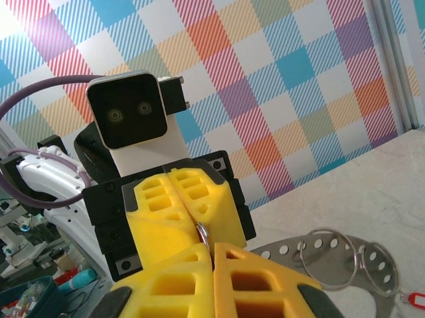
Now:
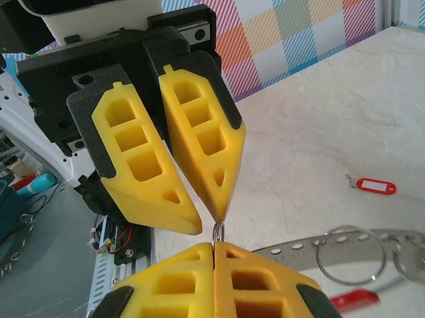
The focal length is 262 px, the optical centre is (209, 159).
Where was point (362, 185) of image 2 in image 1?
[416, 302]
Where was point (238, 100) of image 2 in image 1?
[271, 199]
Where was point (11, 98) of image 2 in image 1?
[79, 212]
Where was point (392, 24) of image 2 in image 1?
[412, 126]
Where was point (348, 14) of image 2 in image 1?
[368, 120]
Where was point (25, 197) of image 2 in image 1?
[65, 292]
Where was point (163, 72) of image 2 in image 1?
moved
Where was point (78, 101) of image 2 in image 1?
moved
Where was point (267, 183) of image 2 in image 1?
hidden
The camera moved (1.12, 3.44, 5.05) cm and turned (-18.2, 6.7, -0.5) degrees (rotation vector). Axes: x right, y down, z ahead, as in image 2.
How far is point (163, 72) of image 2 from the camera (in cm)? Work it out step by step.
Match in image 1: it moved, so can't triangulate
Estimated depth ≈ 11.3 cm
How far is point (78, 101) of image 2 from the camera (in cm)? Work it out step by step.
Match in image 1: it moved, so can't triangulate
Estimated depth ≈ 10.1 cm
